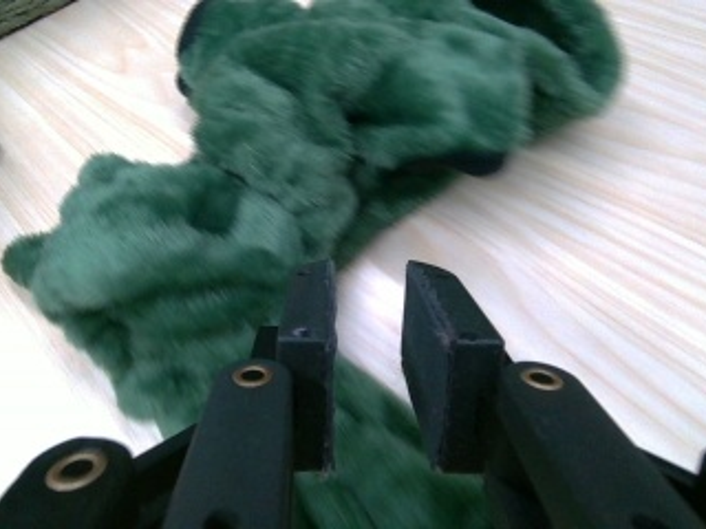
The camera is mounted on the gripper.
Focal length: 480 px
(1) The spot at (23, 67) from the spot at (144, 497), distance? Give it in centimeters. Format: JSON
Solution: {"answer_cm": 29.4}
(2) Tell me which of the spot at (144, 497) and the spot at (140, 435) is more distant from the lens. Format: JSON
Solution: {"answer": "spot at (140, 435)"}
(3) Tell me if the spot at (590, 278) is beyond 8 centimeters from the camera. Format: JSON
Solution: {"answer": true}
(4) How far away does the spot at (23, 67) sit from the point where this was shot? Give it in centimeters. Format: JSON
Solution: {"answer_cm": 26.0}
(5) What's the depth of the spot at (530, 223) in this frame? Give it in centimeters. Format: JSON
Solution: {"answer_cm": 19.1}
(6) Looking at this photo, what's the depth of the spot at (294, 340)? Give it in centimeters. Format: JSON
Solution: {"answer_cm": 7.3}
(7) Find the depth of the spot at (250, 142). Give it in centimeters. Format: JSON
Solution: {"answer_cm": 16.2}
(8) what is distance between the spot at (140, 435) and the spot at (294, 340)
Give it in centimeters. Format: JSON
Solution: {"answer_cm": 10.8}
